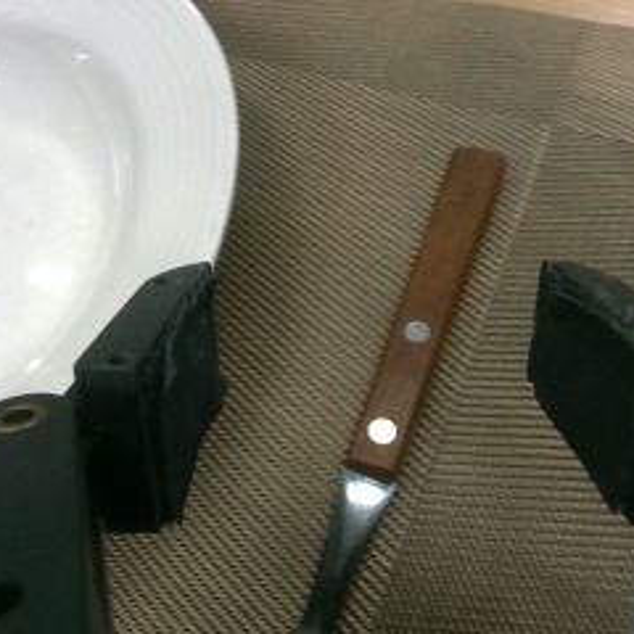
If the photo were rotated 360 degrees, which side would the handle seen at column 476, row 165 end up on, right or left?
Right.
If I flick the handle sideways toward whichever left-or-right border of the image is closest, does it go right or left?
Right.
